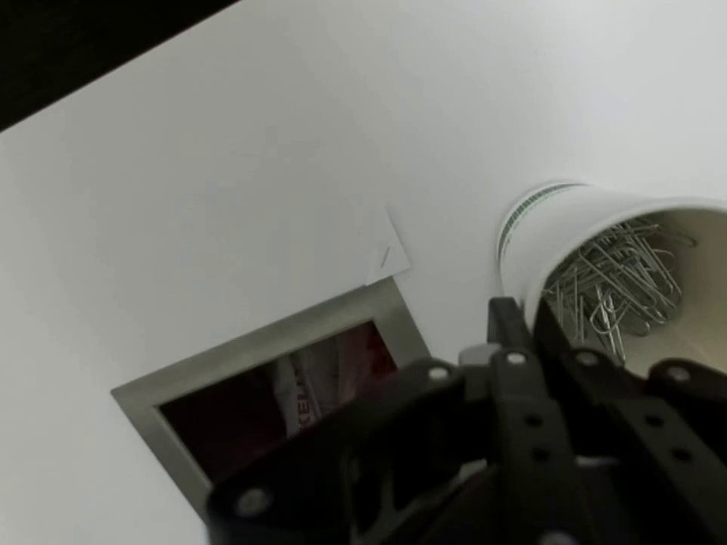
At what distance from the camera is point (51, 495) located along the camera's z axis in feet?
1.105

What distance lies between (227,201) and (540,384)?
198mm

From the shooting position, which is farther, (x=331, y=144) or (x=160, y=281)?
(x=160, y=281)

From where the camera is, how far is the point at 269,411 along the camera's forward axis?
1.047 feet

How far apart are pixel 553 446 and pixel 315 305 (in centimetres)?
20.8

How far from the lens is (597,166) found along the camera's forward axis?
24.6 cm

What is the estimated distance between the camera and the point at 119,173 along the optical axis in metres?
0.274

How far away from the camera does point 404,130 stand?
0.252 metres

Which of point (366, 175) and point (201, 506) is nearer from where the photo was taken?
point (366, 175)

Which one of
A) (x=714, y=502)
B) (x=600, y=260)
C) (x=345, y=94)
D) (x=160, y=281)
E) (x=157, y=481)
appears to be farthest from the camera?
(x=157, y=481)

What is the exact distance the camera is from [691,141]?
237 millimetres

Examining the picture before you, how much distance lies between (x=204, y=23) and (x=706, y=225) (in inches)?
8.58

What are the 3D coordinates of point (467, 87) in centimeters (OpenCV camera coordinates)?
(4.6, -8.2, 24.2)

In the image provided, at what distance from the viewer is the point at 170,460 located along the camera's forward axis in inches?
12.70

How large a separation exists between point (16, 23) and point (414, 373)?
3.846 feet

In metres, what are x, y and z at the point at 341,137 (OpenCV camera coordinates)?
(-0.010, -0.062, 0.256)

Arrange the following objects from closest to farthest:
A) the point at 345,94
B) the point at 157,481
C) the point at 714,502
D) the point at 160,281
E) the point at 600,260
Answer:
the point at 714,502 → the point at 600,260 → the point at 345,94 → the point at 160,281 → the point at 157,481

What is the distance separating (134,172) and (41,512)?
214mm

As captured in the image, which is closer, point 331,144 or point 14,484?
point 331,144

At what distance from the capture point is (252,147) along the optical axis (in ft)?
0.862

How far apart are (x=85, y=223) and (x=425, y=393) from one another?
0.231m

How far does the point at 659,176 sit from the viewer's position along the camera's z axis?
0.800 feet

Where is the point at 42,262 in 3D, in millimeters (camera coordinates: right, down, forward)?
(-159, -5, 293)
